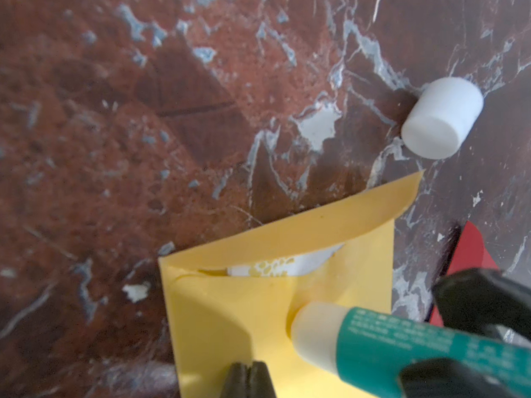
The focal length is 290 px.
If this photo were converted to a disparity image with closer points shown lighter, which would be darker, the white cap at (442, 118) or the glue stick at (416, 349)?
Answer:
the white cap
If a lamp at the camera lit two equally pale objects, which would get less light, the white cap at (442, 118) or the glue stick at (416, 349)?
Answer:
the white cap
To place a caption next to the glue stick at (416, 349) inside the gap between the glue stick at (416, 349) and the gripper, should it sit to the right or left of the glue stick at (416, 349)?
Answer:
left
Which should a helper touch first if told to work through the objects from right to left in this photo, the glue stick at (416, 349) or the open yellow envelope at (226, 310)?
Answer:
the glue stick
